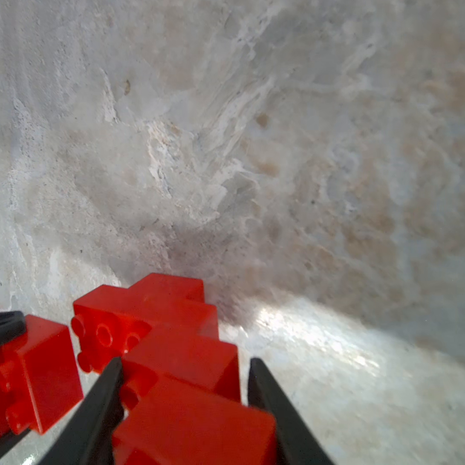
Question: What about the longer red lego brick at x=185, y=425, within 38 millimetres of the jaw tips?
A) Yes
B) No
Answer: A

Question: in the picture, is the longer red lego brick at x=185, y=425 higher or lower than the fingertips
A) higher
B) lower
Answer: B

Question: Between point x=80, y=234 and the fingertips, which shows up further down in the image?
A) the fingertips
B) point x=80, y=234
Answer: A

